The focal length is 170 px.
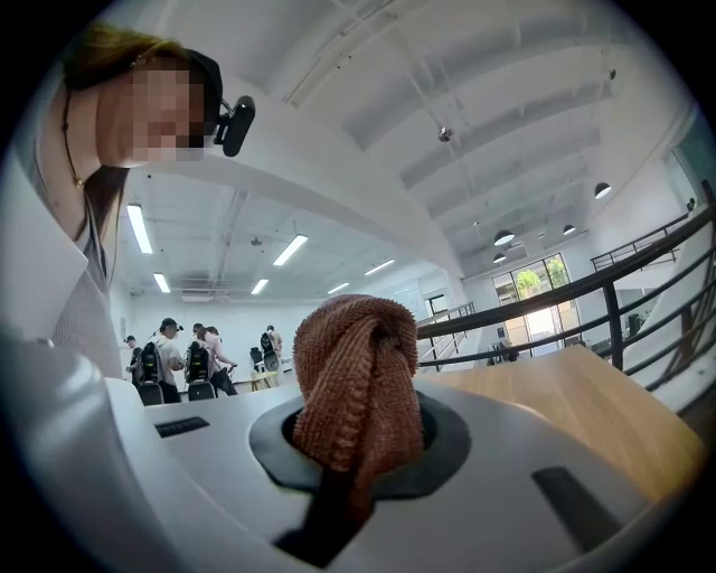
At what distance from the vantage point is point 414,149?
257.4 centimetres

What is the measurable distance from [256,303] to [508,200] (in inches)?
389.75

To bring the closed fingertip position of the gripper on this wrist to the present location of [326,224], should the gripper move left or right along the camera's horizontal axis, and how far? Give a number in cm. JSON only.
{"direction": "left", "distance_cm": 89.9}

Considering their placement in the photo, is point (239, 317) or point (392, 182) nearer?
point (392, 182)

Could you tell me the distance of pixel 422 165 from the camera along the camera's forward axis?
9.713 ft

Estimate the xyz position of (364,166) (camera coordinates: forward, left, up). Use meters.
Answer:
(2.191, -0.045, 1.815)

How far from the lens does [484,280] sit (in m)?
6.850

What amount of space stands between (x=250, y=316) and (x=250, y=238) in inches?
147.37

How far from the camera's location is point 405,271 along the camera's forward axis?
6.896 meters

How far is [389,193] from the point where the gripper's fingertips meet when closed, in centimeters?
305.6

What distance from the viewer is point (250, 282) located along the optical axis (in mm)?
6021

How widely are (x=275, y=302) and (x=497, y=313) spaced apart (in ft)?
25.709

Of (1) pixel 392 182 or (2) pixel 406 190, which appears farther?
(2) pixel 406 190

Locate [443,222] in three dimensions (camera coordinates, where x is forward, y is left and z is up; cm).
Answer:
(485.6, -261.6, 210.3)

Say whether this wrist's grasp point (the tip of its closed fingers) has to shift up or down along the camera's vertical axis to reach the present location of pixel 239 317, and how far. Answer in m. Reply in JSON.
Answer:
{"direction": "down", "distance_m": 1.108}

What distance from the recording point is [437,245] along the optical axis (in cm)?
436.0

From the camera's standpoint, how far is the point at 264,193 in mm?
1107

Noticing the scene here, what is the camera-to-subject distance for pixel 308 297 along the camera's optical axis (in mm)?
7733

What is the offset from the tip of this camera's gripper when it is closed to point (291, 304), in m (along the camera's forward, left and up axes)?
(7.493, 3.271, -0.731)

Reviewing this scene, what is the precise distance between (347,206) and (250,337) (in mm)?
6761

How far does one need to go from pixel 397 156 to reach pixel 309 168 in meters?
2.317

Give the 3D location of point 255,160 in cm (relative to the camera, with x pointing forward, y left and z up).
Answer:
(89.5, 73.2, 88.9)

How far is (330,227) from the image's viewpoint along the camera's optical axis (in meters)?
4.367

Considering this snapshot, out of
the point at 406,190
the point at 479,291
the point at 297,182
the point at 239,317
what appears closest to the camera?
the point at 297,182

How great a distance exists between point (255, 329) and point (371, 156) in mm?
7084

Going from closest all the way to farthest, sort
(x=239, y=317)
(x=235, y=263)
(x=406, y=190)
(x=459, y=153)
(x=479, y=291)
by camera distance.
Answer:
(x=459, y=153) < (x=406, y=190) < (x=235, y=263) < (x=239, y=317) < (x=479, y=291)

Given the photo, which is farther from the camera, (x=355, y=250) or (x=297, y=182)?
(x=355, y=250)
